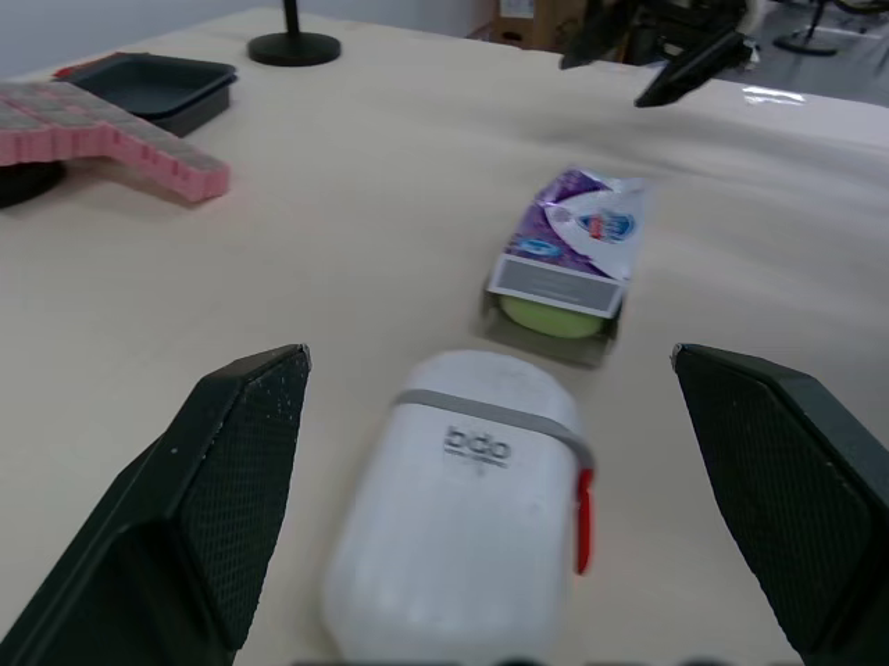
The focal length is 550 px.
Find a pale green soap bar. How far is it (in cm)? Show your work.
Pixel: (554, 314)
Edges: (502, 309), (599, 332)
Apparent span = √((599 − 502)² + (332 − 309)²) = 100 px
True span ≈ 4.6 cm
Distance = focal length × true span / apparent span = 550 × 4.6 / 100 = 25.3 cm
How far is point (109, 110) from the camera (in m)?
0.35
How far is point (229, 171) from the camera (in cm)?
35.4
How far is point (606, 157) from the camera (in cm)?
40.9
